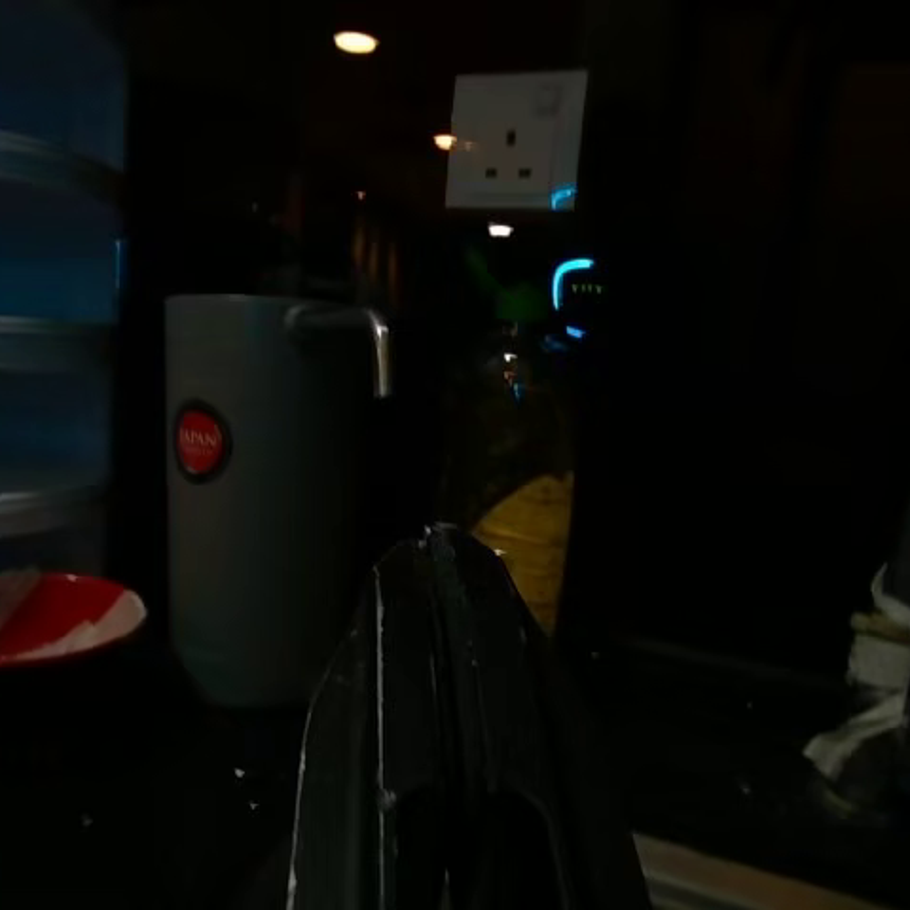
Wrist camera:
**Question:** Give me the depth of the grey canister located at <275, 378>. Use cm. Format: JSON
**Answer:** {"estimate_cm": 43.3}

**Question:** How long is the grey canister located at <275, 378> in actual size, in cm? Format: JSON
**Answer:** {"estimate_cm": 24.0}

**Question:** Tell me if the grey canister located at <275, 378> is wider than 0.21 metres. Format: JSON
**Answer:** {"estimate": false}

